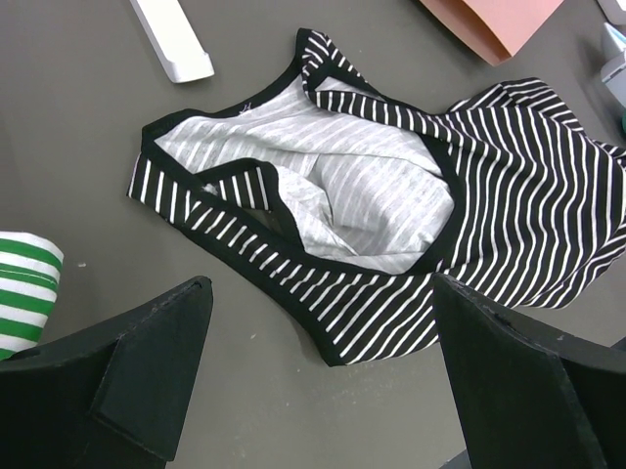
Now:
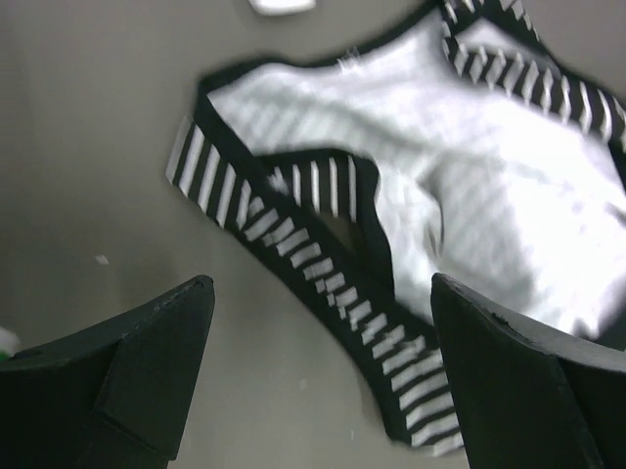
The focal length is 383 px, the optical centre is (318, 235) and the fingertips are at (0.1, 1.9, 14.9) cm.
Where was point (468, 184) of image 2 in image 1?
[337, 171]
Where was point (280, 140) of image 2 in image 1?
[207, 162]
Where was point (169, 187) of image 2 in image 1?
[129, 204]
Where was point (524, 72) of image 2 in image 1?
[359, 101]
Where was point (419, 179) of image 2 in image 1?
[305, 173]
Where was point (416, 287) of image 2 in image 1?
[318, 243]
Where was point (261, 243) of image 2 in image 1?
[202, 230]
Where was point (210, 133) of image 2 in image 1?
[158, 163]
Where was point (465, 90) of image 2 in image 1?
[324, 115]
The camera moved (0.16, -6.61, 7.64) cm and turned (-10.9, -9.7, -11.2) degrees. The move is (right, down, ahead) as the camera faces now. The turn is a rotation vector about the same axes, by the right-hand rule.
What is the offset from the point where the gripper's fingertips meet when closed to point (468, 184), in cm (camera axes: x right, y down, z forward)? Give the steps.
In image 1: (337, 171)
Lens distortion: small
With the camera's turn undone = (337, 171) rotated by (10.9, 9.7, 11.2) degrees = (426, 102)
Shift in y = 102 − 184 = -82 px
Pixels from centre = 102 − 235 = -133 px
Depth = (focal length × move down − pixels from centre × move ahead) ÷ shift = (383 × (-6.61) − (-133) × 7.64) ÷ (-82) = (-2531.63 − (-1016.12)) ÷ (-82) = -1515.51 ÷ (-82) = 18.5 cm
Right of the camera = (x − centre x) × depth ÷ focal length = (468 − 318) × 18.5 ÷ 383 = 7.2 cm
Down from the camera = (y − centre y) × depth ÷ focal length = (184 − 235) × 18.5 ÷ 383 = -2.5 cm
Offset = (right, down, depth) − fingertips = (7.2, -2.5, 18.5) − (0.1, 1.9, 14.9) = (7.1, -4.4, 3.6) cm
Between the fingers? no
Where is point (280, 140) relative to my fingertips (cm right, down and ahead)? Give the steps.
In image 1: (207, 162)
Lens distortion: small
With the camera's turn undone = (207, 162) rotated by (10.9, 9.7, 11.2) degrees = (294, 72)
Shift in y = 72 − 140 = -68 px
Pixels from centre = 72 − 235 = -163 px
Depth = (focal length × move down − pixels from centre × move ahead) ÷ shift = (383 × (-6.61) − (-163) × 7.64) ÷ (-68) = (-2531.63 − (-1245.32)) ÷ (-68) = -1286.31 ÷ (-68) = 18.9 cm
Right of the camera = (x − centre x) × depth ÷ focal length = (280 − 318) × 18.9 ÷ 383 = -1.9 cm
Down from the camera = (y − centre y) × depth ÷ focal length = (140 − 235) × 18.9 ÷ 383 = -4.7 cm
Offset = (right, down, depth) − fingertips = (-1.9, -4.7, 18.9) − (0.1, 1.9, 14.9) = (-2.0, -6.6, 4.0) cm
Between the fingers? no
